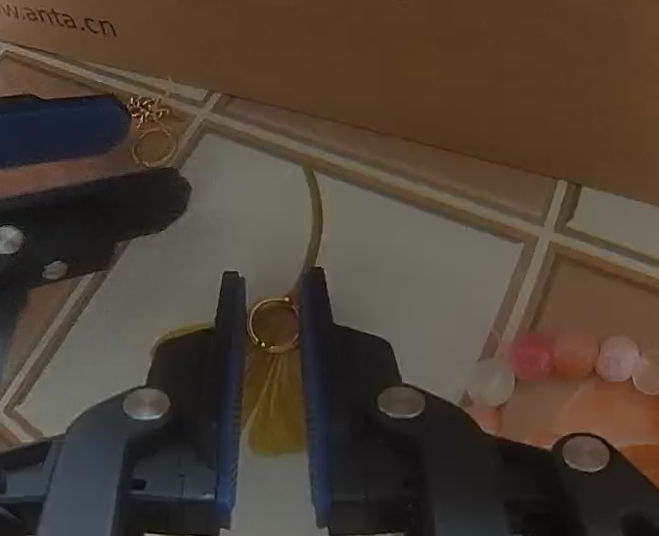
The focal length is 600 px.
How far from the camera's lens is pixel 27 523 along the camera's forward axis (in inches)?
2.63

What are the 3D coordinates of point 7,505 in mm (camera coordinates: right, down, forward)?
(-39, 33, 65)

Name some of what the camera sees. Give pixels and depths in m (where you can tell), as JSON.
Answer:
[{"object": "small gold ring", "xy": [275, 326]}, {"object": "tiled table", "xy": [465, 236], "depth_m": 0.136}, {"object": "pink bead bracelet", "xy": [612, 363]}]

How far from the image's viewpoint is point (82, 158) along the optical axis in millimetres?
153

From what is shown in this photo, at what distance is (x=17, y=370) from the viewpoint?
0.136m

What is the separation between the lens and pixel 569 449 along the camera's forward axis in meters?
0.075

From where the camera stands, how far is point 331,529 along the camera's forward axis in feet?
0.251

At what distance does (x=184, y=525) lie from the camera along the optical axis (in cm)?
7.3

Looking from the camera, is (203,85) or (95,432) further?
(203,85)

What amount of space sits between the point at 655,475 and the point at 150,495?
9.8 centimetres

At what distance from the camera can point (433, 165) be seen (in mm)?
144

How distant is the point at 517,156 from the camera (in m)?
0.136

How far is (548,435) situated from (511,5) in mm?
84

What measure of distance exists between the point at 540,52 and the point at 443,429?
70 millimetres

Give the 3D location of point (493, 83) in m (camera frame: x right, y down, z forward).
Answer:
(0.034, -0.037, 0.116)

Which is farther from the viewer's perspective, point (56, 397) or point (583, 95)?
point (56, 397)

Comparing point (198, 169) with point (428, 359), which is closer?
point (428, 359)

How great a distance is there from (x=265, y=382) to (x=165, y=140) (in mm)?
74
